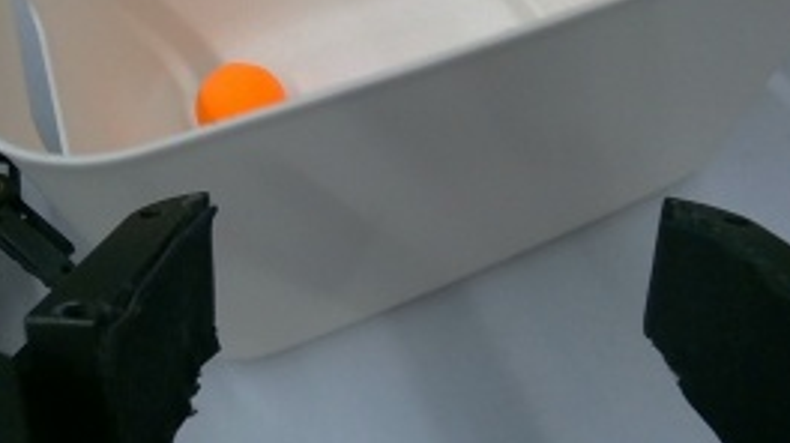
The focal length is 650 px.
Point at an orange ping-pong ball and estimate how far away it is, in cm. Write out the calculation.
Location: (243, 88)
Edges: (200, 99), (274, 75)
Span in the image = √((274 − 200)² + (99 − 75)²) = 78 px
Real span ≈ 3.5 cm
Distance from the camera = focal length × real span / span in the image = 650 × 3.5 / 78 = 29.2 cm
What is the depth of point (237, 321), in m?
0.210
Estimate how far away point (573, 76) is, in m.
0.163
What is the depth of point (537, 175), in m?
0.206
